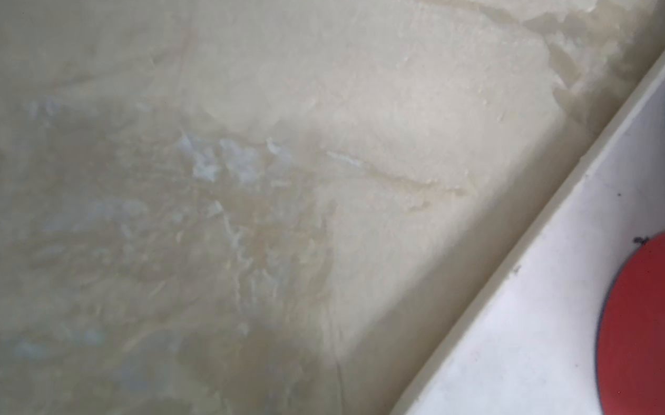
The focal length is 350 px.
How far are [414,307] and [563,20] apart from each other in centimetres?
11.0

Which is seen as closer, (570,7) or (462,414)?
(462,414)

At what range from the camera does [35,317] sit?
92mm

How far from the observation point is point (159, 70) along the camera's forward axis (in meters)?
0.10

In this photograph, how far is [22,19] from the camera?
0.10 m

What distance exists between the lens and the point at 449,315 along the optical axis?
0.10 meters

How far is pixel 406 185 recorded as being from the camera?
10.7 cm

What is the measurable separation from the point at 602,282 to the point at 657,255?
0.02 meters

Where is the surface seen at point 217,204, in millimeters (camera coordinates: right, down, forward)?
(-30, 0, 100)

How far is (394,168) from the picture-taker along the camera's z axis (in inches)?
4.22

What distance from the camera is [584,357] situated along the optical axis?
107 mm

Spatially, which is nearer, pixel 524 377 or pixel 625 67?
pixel 524 377

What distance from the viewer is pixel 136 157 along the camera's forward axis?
0.324 ft

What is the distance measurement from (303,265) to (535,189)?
8.1 cm

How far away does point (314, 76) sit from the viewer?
0.11 m

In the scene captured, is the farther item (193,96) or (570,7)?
(570,7)

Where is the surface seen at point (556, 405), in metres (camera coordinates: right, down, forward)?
(0.073, 0.060, 0.103)

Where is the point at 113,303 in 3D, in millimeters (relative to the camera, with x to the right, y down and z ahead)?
(-53, 23, 94)

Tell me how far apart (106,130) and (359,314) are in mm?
79

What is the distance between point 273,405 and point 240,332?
0.068 ft

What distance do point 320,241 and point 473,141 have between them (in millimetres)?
58
